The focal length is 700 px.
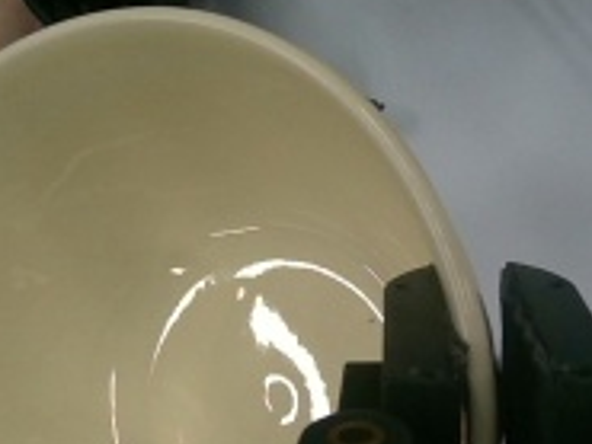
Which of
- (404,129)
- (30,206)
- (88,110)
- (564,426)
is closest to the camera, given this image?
(564,426)

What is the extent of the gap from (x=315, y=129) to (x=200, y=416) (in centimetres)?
8.7

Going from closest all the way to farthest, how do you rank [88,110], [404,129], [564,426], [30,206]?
[564,426], [88,110], [30,206], [404,129]

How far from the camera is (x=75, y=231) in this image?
16.5 cm

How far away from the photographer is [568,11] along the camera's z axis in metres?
0.24

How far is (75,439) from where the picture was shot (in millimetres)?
174

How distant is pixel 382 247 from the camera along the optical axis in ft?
0.48

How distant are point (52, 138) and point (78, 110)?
0.45 inches

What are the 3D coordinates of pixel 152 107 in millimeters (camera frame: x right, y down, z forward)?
(-25, -20, 132)

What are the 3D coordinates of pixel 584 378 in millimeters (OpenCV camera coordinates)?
(30, 17, 69)

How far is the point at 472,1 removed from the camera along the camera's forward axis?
26.4cm

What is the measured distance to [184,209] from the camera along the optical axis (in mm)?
167

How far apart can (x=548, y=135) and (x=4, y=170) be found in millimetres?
167

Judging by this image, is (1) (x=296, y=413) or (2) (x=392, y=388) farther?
(1) (x=296, y=413)

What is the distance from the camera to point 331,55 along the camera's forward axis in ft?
0.94

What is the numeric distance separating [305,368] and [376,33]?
0.16 meters

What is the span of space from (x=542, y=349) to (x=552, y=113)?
0.18 meters

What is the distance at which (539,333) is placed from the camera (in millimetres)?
79

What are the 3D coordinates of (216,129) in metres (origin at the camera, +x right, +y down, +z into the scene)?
(-0.014, -0.017, 0.136)

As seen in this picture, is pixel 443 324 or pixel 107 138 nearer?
pixel 443 324

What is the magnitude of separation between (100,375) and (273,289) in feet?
0.15

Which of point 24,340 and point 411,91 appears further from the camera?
point 411,91

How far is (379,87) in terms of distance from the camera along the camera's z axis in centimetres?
27.1
